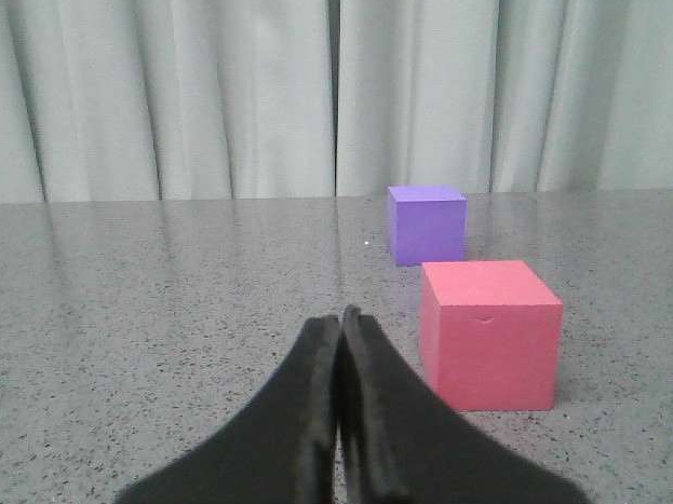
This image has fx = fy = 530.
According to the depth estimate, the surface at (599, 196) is 691 millimetres from the camera.
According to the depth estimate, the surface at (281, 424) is 74 millimetres from the camera.
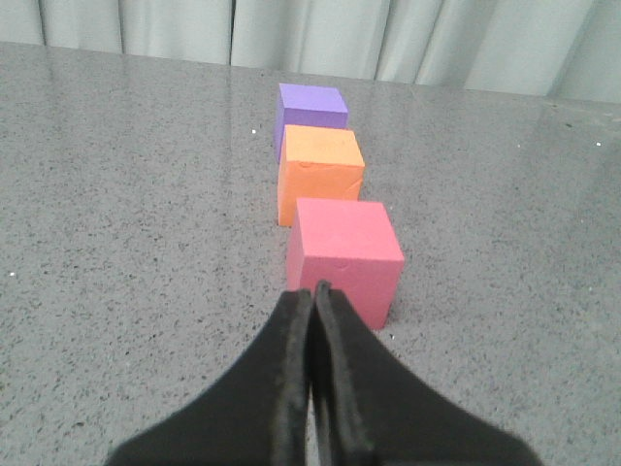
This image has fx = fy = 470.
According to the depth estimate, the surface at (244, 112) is 555 millimetres from the camera.
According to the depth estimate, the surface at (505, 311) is 338 millimetres from the camera.
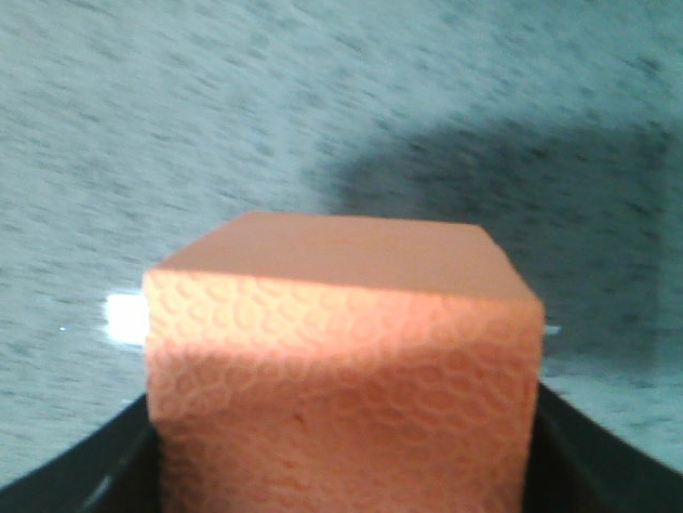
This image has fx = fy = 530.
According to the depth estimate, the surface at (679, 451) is 165 millimetres from the camera.
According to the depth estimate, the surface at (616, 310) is 162 millimetres from the camera.
